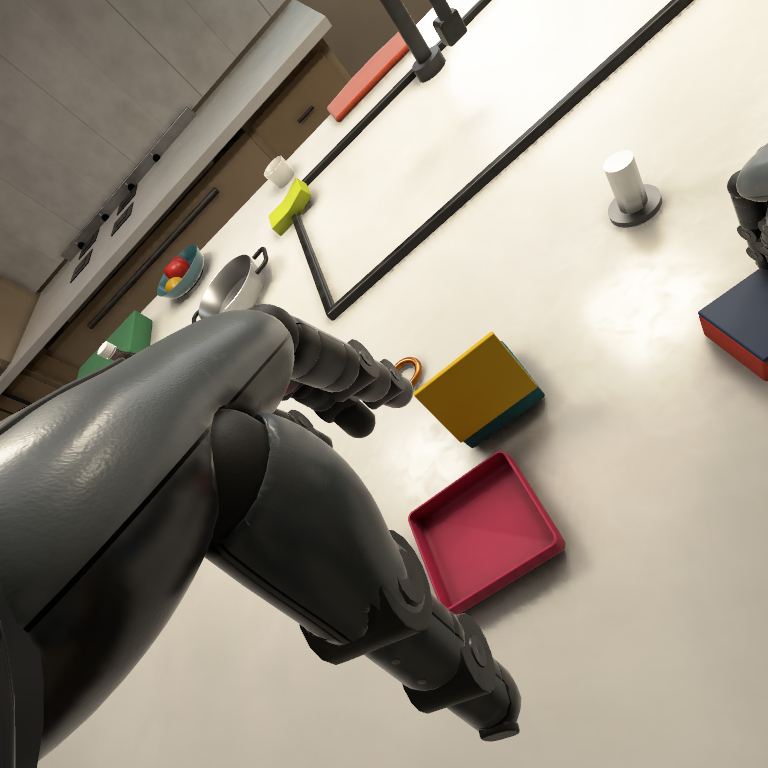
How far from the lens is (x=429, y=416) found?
0.603 meters

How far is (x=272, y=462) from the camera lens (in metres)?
0.085

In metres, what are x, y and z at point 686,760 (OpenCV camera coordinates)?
(0.204, 0.253, 0.323)

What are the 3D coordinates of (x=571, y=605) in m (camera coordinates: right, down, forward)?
(0.159, 0.188, 0.408)

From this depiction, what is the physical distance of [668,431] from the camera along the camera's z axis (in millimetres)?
425

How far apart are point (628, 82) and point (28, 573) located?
844mm

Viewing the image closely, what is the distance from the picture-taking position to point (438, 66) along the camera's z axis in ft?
3.408

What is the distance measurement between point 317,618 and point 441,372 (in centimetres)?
39.3

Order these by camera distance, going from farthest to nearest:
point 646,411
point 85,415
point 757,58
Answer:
point 757,58 > point 646,411 > point 85,415

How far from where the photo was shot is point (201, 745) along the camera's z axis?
581 mm

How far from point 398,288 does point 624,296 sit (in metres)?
0.351

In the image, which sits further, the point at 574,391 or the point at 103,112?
the point at 103,112

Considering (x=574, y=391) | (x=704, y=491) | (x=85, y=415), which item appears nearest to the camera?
(x=85, y=415)

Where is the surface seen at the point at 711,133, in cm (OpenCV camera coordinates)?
(37.1, -28.4, 54.4)

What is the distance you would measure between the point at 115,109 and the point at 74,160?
38.4 cm

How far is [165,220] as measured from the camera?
2448mm

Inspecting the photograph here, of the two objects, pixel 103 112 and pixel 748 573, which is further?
pixel 103 112

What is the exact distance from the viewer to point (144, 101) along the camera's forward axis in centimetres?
264.0

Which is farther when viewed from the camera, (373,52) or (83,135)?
(373,52)

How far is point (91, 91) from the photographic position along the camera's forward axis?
254.7cm

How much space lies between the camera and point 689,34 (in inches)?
25.09

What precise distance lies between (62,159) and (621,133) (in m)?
3.116

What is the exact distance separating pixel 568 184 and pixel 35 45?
2.971 meters
